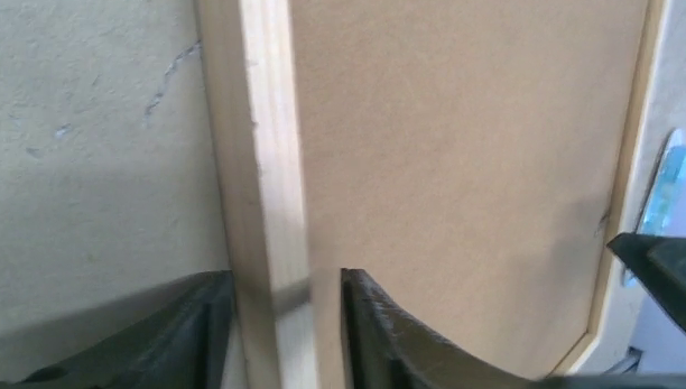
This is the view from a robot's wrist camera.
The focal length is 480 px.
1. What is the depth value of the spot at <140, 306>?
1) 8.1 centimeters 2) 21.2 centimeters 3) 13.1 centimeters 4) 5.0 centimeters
3
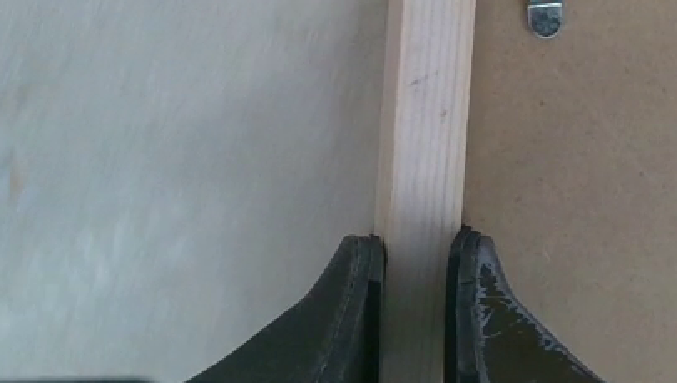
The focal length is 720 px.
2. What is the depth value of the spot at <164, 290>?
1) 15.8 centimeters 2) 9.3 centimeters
1
